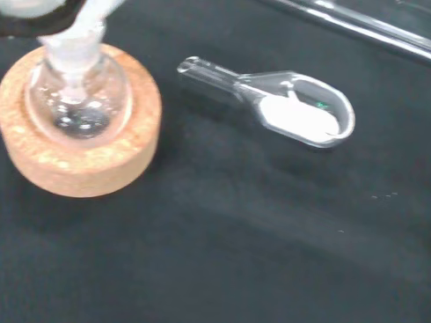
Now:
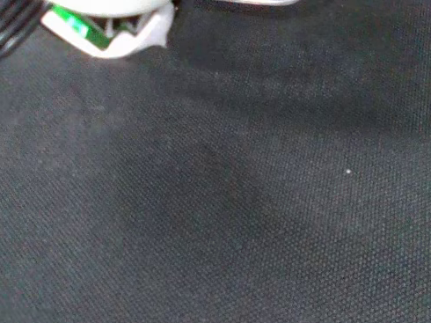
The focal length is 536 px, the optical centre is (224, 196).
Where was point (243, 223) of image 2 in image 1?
[301, 245]
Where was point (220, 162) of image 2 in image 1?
[291, 217]
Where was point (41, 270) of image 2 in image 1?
[224, 253]
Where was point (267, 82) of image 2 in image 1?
[309, 182]
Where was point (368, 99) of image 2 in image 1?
[348, 199]
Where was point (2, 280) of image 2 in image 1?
[209, 255]
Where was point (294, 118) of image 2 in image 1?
[320, 202]
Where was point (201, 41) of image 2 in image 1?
[281, 155]
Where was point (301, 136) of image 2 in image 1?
[322, 211]
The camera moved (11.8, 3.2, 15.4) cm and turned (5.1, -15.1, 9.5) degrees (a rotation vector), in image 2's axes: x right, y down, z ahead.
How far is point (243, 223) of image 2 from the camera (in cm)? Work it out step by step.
In image 1: (301, 245)
Lens distortion: small
Corrected for the turn = (301, 245) rotated by (-5.1, 15.1, -9.5) degrees = (468, 272)
Parallax in x = 468 - 243 = 225 px
Pixels from centre = 468 - 224 = 244 px
Depth = (focal length × move right - pixels from centre × move ahead) / parallax = (536 × 11.8 - 244 × 15.4) / 225 = (6324.8 - 3757.6) / 225 = 2567.2 / 225 = 11.4 cm
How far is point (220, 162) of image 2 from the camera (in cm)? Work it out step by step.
In image 1: (291, 217)
Lens distortion: small
Corrected for the turn = (291, 217) rotated by (-5.1, 15.1, -9.5) degrees = (450, 244)
Parallax in x = 450 - 220 = 230 px
Pixels from centre = 450 - 224 = 226 px
Depth = (focal length × move right - pixels from centre × move ahead) / parallax = (536 × 11.8 - 226 × 15.4) / 230 = (6324.8 - 3480.4) / 230 = 2844.4 / 230 = 12.4 cm
